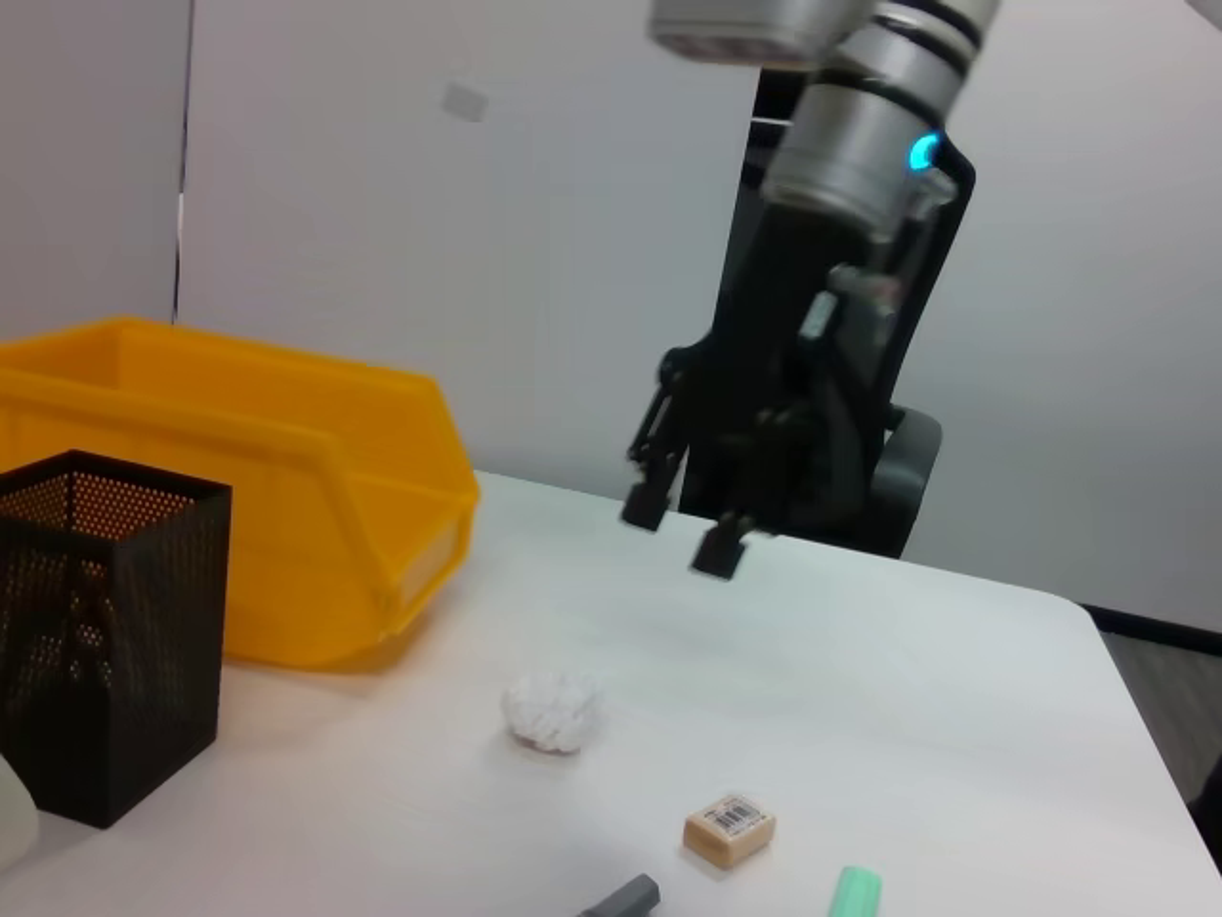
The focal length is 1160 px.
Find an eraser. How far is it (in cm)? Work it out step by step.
Position in the image: (732, 830)
Edge pixels: (713, 805), (746, 856)
Apparent size = √((746 - 713)² + (856 - 805)²) = 61 px
Real size ≈ 2.3 cm
Distance from the camera = focal length · real size / apparent size = 1160 · 2.3 / 61 = 43.7 cm
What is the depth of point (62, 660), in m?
0.395
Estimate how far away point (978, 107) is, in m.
2.400
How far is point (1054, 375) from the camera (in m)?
2.570
